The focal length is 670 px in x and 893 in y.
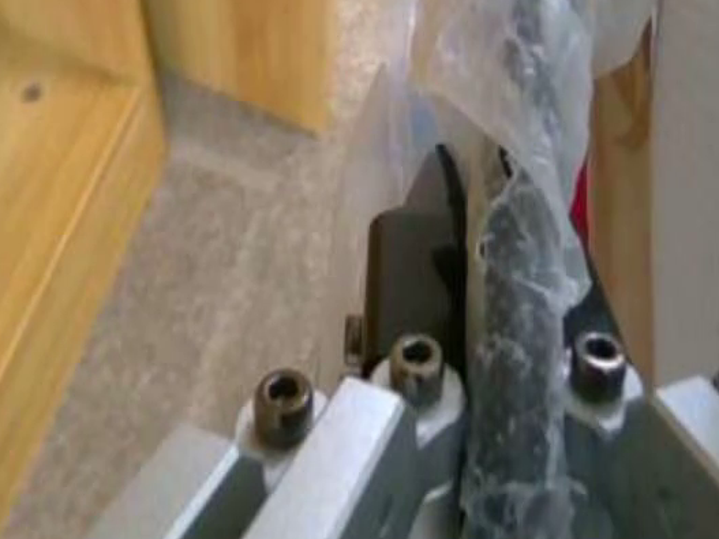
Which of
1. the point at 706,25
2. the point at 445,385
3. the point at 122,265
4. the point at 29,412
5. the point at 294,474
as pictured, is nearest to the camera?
the point at 294,474

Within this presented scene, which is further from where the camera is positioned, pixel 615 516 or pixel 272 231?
pixel 272 231

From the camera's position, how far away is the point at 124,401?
0.529 meters

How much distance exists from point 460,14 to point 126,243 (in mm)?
499

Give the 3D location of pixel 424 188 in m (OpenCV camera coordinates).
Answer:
(0.013, -0.012, 0.131)

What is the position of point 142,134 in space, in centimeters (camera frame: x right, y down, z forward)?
(-17.7, -8.4, 55.2)

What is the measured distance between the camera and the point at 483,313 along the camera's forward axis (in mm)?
105

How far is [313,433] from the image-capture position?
0.289 ft

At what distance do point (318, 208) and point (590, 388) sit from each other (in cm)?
51.3

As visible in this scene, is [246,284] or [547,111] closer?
[547,111]

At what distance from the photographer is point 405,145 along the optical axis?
0.147 m

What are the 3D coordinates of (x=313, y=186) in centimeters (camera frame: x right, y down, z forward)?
(-4.2, -5.8, 61.4)

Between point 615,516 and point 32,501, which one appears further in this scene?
point 32,501

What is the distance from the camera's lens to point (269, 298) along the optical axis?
57.1 centimetres

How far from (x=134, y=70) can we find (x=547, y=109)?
0.458 metres

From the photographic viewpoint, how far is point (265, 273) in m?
0.579

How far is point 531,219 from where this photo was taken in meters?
0.108

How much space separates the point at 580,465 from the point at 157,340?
48.8 cm

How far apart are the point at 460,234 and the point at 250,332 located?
45.3cm

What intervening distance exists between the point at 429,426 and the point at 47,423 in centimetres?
48.3

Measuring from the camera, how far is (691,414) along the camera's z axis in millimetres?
85

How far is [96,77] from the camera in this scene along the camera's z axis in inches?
20.59

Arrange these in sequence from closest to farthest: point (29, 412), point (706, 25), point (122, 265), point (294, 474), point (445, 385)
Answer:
point (294, 474) → point (445, 385) → point (706, 25) → point (29, 412) → point (122, 265)
